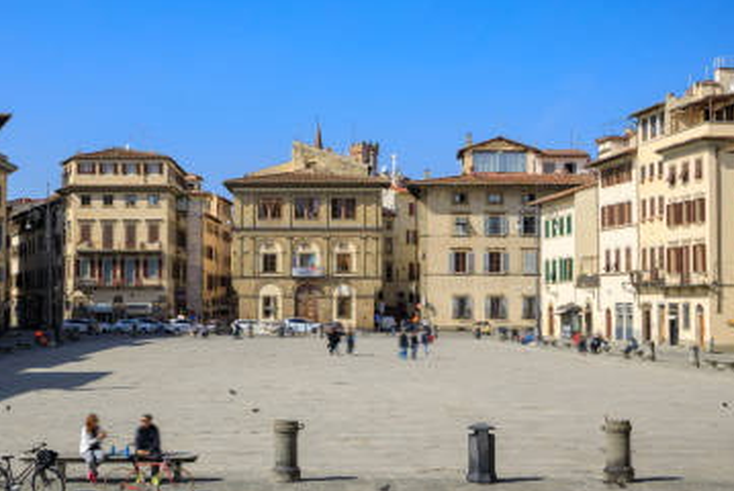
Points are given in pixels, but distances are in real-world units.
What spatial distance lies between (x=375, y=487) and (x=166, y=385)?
20.4 metres

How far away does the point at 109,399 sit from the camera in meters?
30.6

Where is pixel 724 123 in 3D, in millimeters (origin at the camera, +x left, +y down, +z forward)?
(-19106, -6513, 60077)

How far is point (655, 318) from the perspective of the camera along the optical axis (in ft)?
221

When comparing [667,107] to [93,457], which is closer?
[93,457]

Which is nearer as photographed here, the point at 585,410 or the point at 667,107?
the point at 585,410

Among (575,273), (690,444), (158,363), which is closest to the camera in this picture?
(690,444)

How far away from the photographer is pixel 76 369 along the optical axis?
4408 centimetres

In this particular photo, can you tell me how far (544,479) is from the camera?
1739 cm

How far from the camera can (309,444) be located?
21.4 meters

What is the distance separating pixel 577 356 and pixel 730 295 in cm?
953

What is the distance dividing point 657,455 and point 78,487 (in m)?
10.4

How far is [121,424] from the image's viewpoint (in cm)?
2460

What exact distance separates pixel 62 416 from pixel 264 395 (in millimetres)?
7249

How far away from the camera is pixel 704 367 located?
156 ft

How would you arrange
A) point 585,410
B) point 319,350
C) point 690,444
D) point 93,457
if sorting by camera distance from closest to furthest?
point 93,457 → point 690,444 → point 585,410 → point 319,350

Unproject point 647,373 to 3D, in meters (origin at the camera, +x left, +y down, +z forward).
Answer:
(-11.28, 5.17, 45.13)

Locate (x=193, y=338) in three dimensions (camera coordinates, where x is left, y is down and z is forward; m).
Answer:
(12.37, 6.63, 77.42)

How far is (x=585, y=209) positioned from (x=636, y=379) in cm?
3811

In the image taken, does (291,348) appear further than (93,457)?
Yes

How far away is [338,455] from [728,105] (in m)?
47.9

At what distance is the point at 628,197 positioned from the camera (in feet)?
232

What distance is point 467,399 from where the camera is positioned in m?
31.3
